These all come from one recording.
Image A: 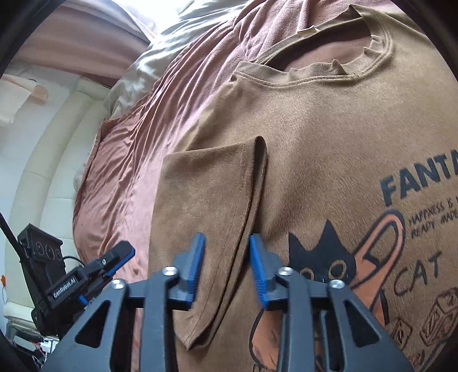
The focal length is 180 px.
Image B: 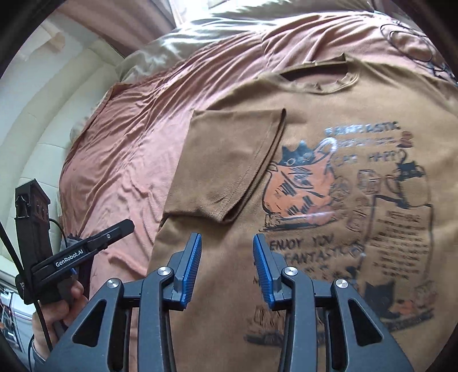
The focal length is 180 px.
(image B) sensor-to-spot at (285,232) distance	16.6 centimeters
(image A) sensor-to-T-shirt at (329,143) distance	8.6 centimeters
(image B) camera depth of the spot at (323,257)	13.8 centimeters
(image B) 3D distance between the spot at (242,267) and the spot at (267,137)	15.2 centimeters
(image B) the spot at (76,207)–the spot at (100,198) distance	16.1 centimeters
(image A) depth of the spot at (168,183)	16.4 centimeters
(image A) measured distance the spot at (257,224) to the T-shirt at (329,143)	6.4 centimeters
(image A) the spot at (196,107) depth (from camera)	21.5 centimeters
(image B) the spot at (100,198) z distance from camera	40.6 centimeters
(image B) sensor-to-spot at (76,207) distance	44.1 centimeters
